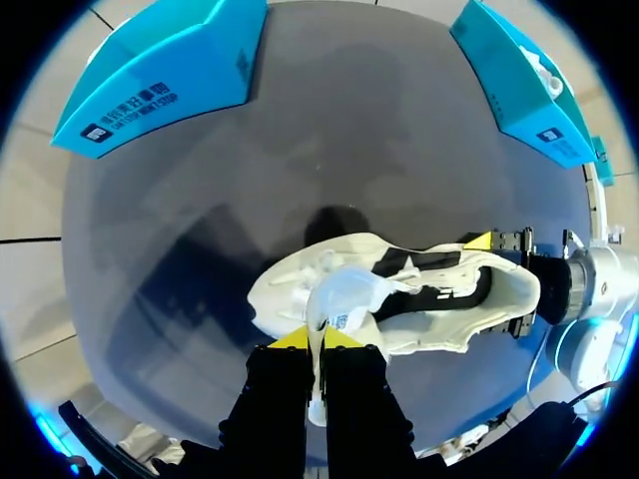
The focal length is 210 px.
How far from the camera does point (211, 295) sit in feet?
0.75

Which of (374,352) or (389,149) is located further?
(389,149)

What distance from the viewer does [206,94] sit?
0.597ft

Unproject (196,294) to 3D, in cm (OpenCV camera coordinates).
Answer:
(-15.2, 6.3, 23.0)

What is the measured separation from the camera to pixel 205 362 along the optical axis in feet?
0.77

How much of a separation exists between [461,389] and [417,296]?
25.1 cm

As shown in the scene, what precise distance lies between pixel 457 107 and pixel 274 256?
0.35 metres

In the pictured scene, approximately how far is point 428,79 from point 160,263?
480 millimetres

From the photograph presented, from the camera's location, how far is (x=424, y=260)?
16.7cm

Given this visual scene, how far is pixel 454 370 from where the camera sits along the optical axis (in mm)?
235

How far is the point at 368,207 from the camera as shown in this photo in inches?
8.92

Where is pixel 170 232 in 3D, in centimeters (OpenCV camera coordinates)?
(-19.1, -1.6, 22.6)

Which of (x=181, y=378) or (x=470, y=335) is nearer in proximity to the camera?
(x=470, y=335)

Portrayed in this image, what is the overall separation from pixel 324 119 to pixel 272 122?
0.06 meters

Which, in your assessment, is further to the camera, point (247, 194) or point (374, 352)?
point (247, 194)

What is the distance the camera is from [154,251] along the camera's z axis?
227 millimetres

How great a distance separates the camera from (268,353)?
0.263 feet
